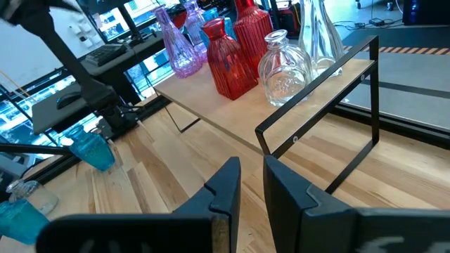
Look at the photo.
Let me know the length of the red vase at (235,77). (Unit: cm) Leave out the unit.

11.4

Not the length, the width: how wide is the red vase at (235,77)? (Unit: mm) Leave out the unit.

53

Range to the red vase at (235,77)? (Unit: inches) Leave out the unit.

13.3

